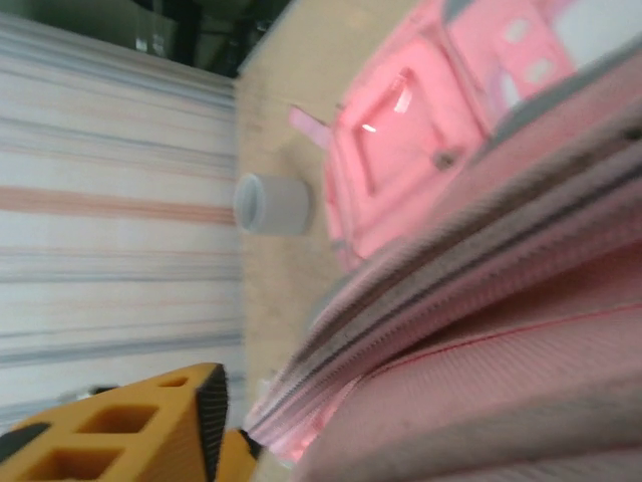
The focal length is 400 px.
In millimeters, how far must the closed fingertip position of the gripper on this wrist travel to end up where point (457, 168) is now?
166

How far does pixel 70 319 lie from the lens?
582mm

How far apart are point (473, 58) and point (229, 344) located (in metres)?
0.620

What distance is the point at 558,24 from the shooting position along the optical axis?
187 millimetres

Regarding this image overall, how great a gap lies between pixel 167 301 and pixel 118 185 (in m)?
0.208

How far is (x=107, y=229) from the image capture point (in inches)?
24.74

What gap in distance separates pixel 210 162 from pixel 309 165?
306 millimetres

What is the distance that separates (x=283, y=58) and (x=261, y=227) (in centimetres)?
28.0

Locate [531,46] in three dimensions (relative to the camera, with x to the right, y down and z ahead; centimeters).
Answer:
(10.6, -9.6, 19.5)

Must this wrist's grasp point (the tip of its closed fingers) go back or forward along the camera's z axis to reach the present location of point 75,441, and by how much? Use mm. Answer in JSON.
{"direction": "back", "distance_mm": 34}

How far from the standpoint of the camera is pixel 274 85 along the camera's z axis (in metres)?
0.605

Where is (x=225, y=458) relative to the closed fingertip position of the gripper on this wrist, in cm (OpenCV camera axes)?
(-5.2, 8.7, 12.3)

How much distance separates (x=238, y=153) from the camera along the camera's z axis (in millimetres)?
712

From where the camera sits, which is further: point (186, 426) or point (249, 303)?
point (249, 303)

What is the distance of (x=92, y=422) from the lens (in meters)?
0.067

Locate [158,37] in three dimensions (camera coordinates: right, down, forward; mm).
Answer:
(-1044, -1312, 2562)

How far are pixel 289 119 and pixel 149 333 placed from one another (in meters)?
0.406

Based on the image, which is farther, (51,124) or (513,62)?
(51,124)

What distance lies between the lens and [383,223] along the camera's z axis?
0.271m

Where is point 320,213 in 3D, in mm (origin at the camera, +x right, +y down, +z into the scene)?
(2, -31, 484)

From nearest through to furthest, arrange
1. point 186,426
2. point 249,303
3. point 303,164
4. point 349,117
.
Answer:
point 186,426
point 349,117
point 303,164
point 249,303

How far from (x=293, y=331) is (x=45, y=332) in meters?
0.361

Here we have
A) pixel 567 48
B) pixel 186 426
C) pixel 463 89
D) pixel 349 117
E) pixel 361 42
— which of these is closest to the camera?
pixel 186 426

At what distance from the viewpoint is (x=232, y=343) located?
710 millimetres

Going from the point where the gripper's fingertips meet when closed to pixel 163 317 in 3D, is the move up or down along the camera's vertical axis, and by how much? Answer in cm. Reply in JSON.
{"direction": "down", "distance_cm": 9.8}

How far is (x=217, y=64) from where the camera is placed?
119.38 inches

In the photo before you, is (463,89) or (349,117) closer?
(463,89)
